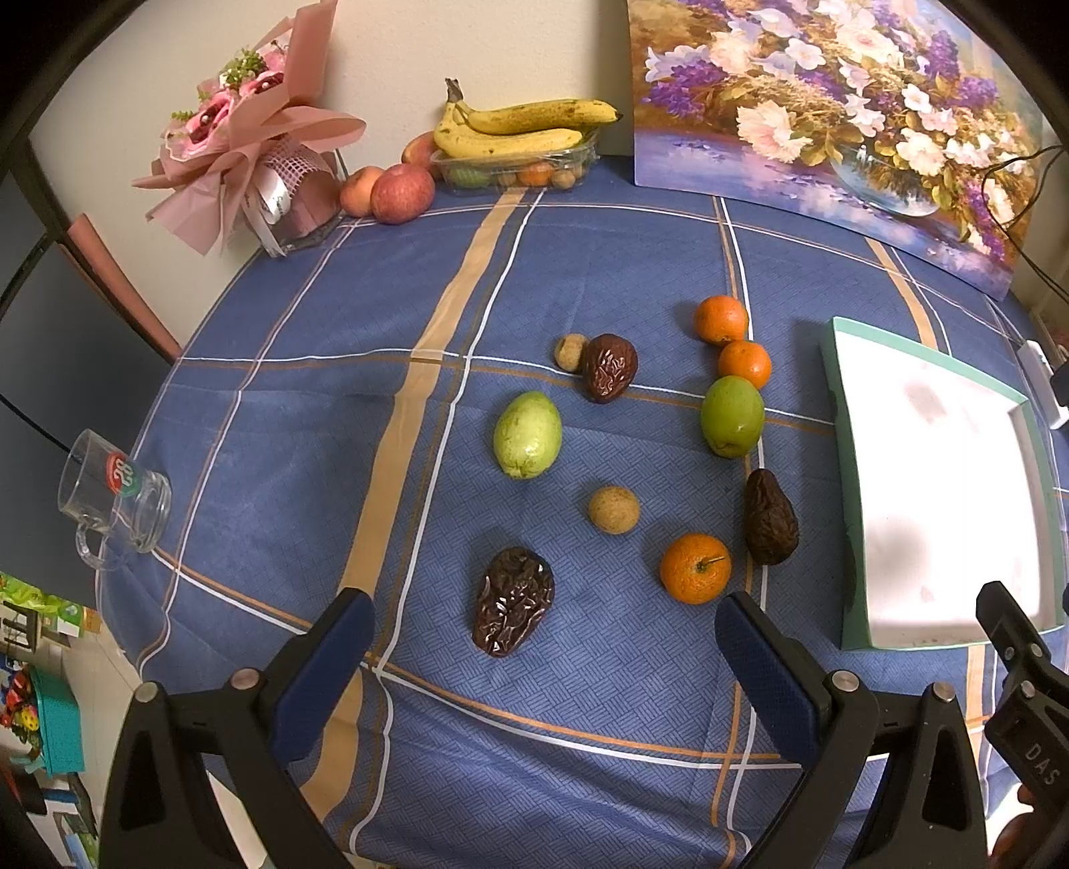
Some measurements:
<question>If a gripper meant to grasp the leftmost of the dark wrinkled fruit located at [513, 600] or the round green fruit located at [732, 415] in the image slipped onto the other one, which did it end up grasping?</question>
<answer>The round green fruit.</answer>
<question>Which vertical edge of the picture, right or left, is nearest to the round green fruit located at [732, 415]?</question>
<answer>Right.</answer>
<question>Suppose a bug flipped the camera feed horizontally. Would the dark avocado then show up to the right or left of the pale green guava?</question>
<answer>Left.</answer>
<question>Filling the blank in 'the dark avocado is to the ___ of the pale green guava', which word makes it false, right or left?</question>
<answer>Left.</answer>
